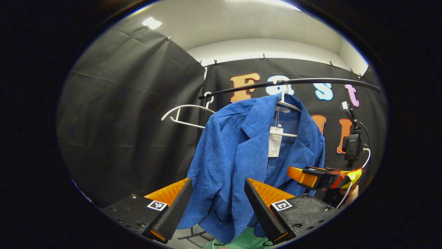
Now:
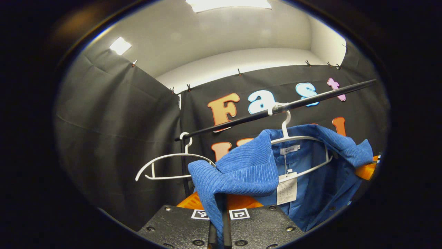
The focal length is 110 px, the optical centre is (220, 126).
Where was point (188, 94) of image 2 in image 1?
[214, 68]
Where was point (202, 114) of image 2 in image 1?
[224, 86]
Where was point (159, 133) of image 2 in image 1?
[183, 96]
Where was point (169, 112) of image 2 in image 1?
[194, 80]
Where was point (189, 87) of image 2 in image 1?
[216, 62]
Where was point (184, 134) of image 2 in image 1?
[207, 93]
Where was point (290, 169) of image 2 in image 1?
[279, 124]
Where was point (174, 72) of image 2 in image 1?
[204, 48]
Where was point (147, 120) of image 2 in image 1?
[174, 83]
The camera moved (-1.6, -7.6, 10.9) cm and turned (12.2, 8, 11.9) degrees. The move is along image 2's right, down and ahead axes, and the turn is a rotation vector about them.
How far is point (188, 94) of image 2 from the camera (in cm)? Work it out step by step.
In image 1: (214, 68)
Lens distortion: too large to triangulate
Depth by eye ≈ 105.6 cm
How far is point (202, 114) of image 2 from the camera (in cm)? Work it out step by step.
In image 1: (224, 86)
Lens distortion: too large to triangulate
Depth by eye ≈ 88.1 cm
